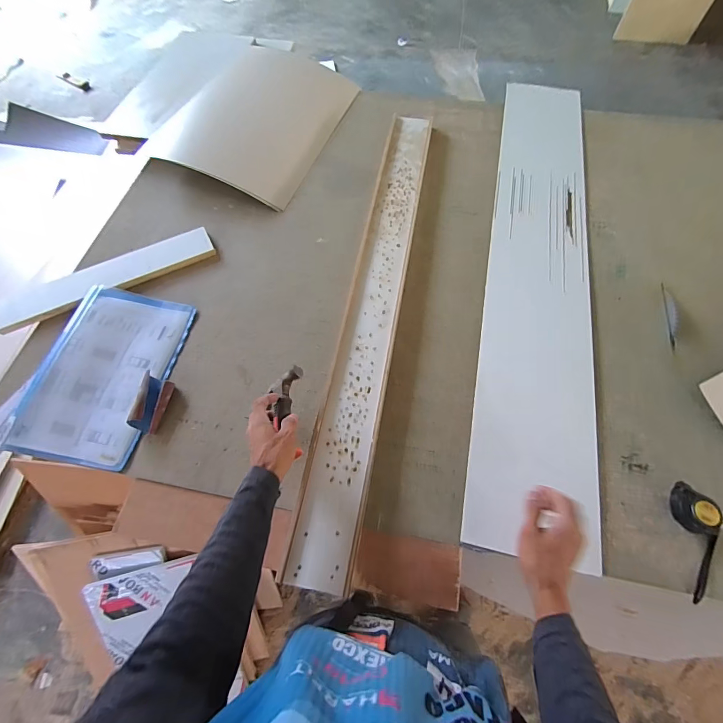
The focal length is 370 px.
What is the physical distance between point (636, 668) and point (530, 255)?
1.252 m

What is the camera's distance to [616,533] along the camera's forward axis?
0.581m

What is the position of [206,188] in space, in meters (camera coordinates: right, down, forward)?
(-0.386, -0.429, 0.918)

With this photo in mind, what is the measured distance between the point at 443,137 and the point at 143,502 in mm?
1113

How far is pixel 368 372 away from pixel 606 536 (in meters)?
0.468

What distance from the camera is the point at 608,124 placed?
1007 millimetres

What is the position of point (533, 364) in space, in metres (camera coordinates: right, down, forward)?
(0.330, 0.006, 0.709)

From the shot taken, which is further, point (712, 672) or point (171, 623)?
point (712, 672)

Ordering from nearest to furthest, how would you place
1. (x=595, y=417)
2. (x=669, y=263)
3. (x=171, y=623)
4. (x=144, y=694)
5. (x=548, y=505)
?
(x=144, y=694) → (x=171, y=623) → (x=548, y=505) → (x=595, y=417) → (x=669, y=263)

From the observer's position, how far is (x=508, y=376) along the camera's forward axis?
0.705m

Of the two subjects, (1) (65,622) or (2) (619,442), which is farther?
(1) (65,622)

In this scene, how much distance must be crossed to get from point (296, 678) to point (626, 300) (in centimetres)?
86.0

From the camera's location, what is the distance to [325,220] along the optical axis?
901 millimetres

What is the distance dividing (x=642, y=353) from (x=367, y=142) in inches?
32.12

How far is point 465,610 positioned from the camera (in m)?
1.167

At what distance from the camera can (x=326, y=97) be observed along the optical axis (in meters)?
1.052

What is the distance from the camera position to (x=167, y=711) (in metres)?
0.295

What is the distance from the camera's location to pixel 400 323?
2.515 ft

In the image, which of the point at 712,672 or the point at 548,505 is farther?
the point at 712,672

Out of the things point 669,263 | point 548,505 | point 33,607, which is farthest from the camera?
point 33,607

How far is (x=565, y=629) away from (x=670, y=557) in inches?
11.13

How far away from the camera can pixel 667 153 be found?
3.008 feet

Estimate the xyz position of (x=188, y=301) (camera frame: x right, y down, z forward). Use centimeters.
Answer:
(-37.2, -12.8, 79.1)
